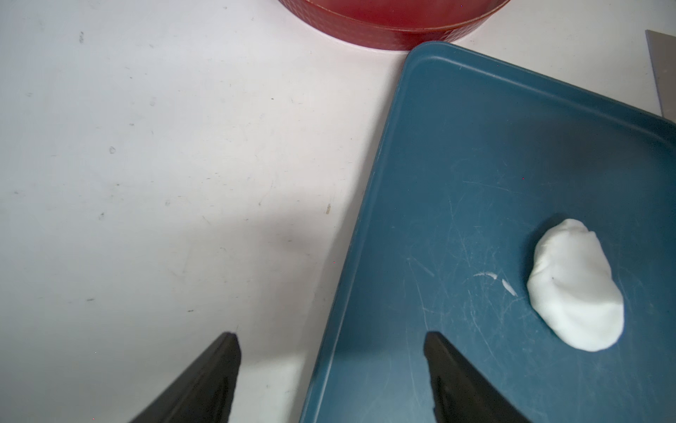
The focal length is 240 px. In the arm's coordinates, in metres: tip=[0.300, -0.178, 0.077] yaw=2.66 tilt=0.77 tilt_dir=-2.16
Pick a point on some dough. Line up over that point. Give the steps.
Dough: pixel (576, 295)
Going straight down, the gripper lands at: (325, 320)
Error right in the picture ≈ 0.165 m
Error up in the picture ≈ 0.013 m
Picture right, in the arm's axes = (cos(yaw), sin(yaw)) = (cos(2.66), sin(2.66)) = (-0.886, 0.463)
Picture up, in the arm's axes = (-sin(yaw), cos(yaw)) = (-0.463, -0.886)
Move = error right · picture right + error up · picture up = 0.165 · (-0.886, 0.463) + 0.013 · (-0.463, -0.886) = (-0.152, 0.065) m
Goal = tip + move = (0.300, -0.178) + (-0.152, 0.065) = (0.148, -0.113) m
Length of the move = √((-0.152)² + 0.065²) = 0.165 m
Already lined up (within 0.02 m)? 0.165 ≥ 0.02, so no
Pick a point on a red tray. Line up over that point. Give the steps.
Red tray: pixel (419, 19)
Going straight down, the gripper lands at: (325, 320)
Error right in the picture ≈ 0.091 m
Error up in the picture ≈ 0.249 m
Picture right, in the arm's axes = (cos(yaw), sin(yaw)) = (cos(2.66), sin(2.66)) = (-0.886, 0.463)
Picture up, in the arm's axes = (-sin(yaw), cos(yaw)) = (-0.463, -0.886)
Move = error right · picture right + error up · picture up = 0.091 · (-0.886, 0.463) + 0.249 · (-0.463, -0.886) = (-0.196, -0.178) m
Goal = tip + move = (0.300, -0.178) + (-0.196, -0.178) = (0.104, -0.356) m
Length of the move = √((-0.196)² + (-0.178)²) = 0.265 m
Already lined up (within 0.02 m)? 0.265 ≥ 0.02, so no
